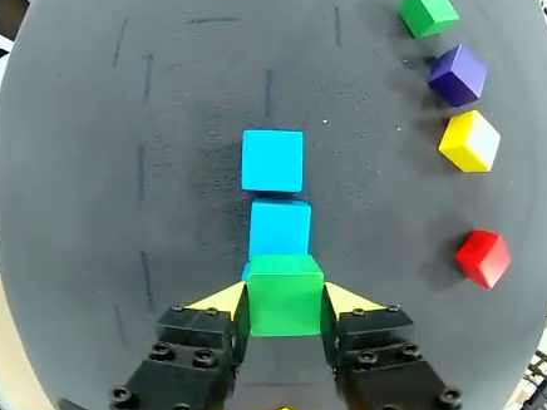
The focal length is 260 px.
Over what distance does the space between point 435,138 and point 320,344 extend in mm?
167

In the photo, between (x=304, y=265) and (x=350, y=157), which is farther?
(x=350, y=157)

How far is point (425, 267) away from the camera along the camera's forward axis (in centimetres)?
16.4

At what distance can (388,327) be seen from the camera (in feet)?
0.224

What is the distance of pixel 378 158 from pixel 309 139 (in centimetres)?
4.6

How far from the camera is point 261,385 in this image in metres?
0.172

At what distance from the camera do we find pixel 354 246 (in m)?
0.162

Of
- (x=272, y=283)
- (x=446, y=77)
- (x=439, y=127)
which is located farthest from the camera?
(x=439, y=127)

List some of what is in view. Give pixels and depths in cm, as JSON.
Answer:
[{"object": "blue cubes", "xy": [280, 226], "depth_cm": 13.0}, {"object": "green cube", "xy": [285, 295], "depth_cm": 9.9}]

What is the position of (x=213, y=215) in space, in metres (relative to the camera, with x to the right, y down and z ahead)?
(-0.036, 0.006, 0.159)

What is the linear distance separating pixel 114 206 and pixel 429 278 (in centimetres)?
22.9

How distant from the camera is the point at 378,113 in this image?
6.05 inches

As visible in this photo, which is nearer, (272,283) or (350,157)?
(272,283)

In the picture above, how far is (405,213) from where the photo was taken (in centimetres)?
16.0

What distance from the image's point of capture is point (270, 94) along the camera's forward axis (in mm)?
152

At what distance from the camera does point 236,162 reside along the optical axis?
6.13 inches

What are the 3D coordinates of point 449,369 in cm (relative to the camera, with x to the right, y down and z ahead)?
(16.6, 16.3, 17.5)

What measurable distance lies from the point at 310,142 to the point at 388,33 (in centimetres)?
10.5
